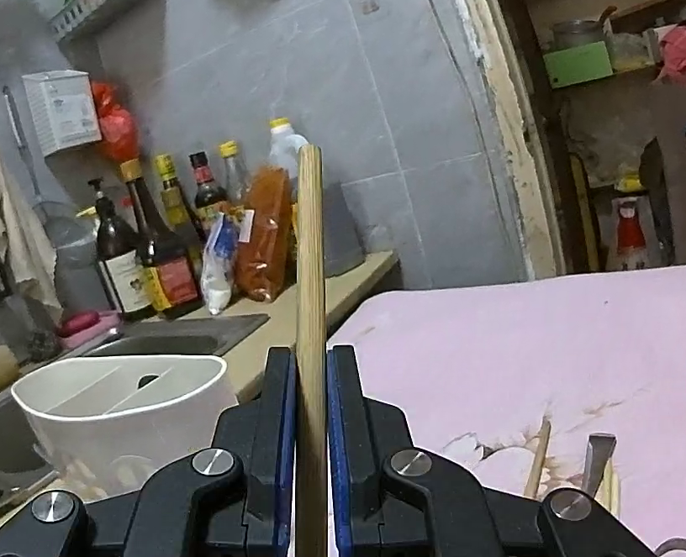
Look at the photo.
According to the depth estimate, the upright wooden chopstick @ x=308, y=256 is 138 millimetres from the camera.
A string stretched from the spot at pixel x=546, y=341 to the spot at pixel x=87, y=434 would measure 344 millimetres.
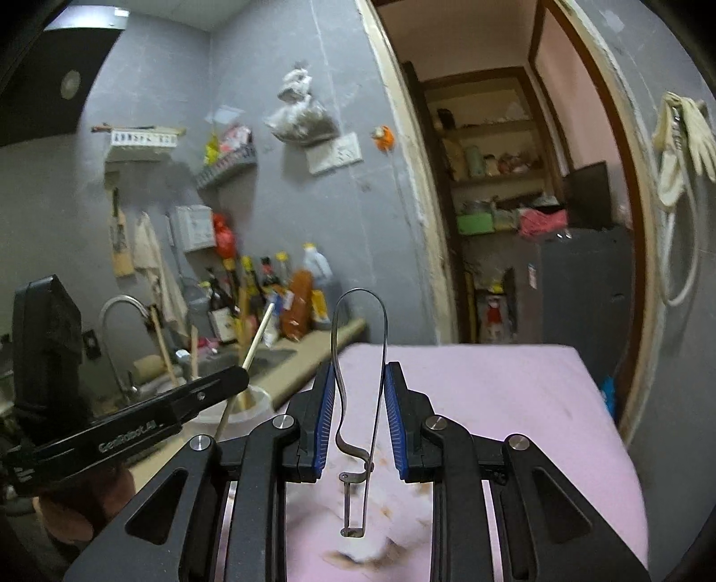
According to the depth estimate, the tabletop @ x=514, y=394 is 321 millimetres from the camera.
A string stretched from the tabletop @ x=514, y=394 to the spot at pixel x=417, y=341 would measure 473 millimetres.
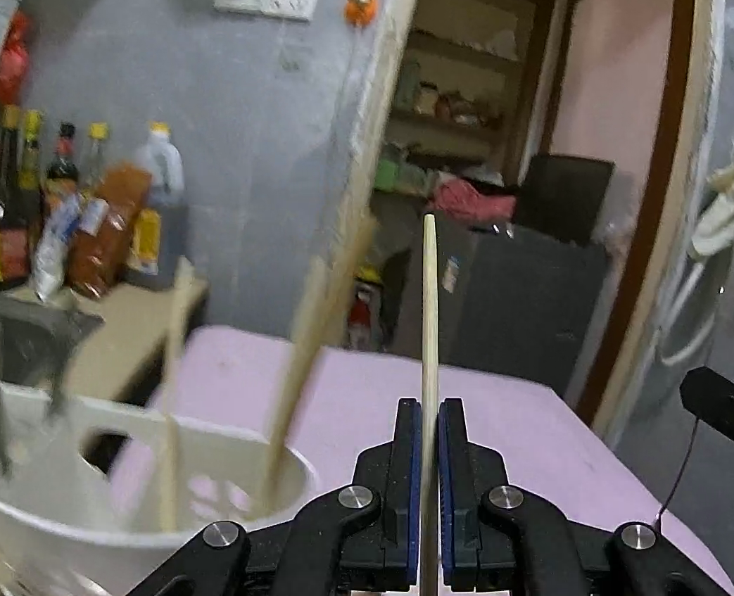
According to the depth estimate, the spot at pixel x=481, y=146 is 1976 millimetres from the camera.
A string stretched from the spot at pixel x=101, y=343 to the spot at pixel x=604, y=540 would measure 518 millimetres.
